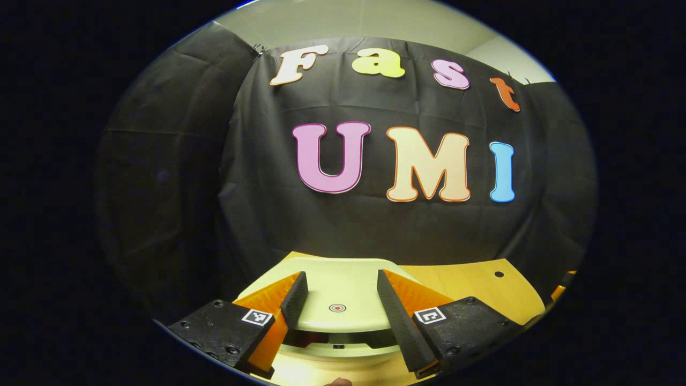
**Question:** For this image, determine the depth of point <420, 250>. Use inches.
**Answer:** 25.1 inches

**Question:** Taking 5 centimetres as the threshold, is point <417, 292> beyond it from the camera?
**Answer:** yep

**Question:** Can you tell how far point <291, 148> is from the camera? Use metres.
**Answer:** 0.629 metres

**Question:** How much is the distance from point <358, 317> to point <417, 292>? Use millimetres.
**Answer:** 49 millimetres

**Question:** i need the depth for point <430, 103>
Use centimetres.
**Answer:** 51.1 centimetres

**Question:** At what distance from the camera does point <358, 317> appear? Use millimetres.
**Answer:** 100 millimetres

